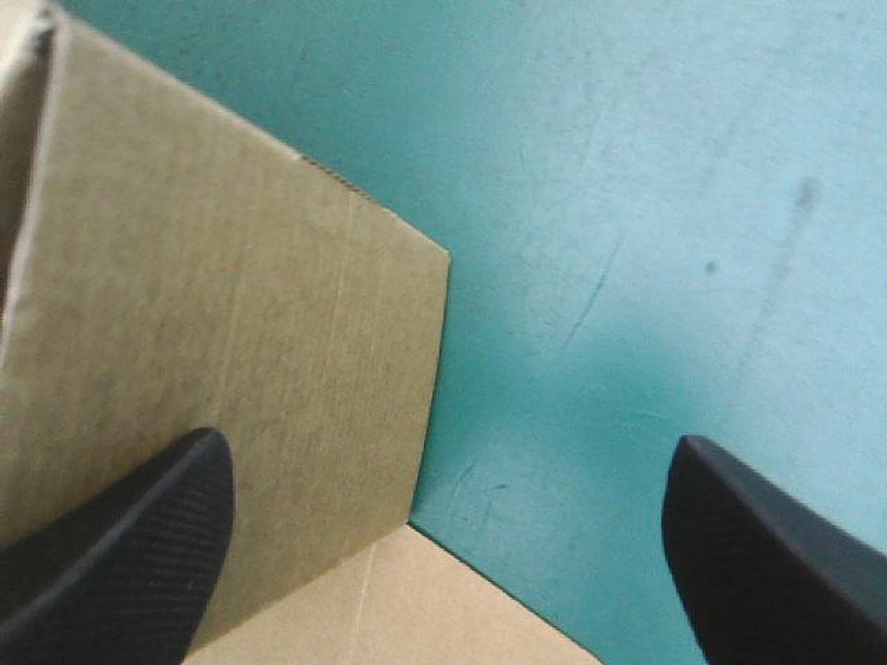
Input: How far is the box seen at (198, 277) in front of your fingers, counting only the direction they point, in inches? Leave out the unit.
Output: 0.4
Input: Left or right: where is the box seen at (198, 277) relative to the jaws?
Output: left
